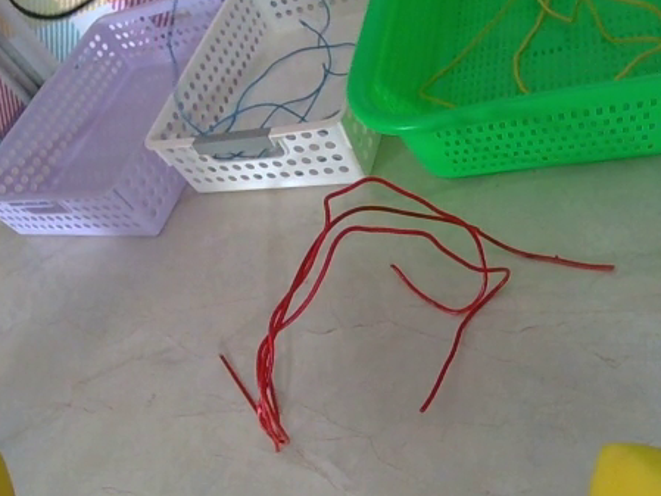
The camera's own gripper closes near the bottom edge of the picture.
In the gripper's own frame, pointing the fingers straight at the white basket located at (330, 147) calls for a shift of 0.030 m to the right and 0.055 m down.
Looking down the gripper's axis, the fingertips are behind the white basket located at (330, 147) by 0.399 m.
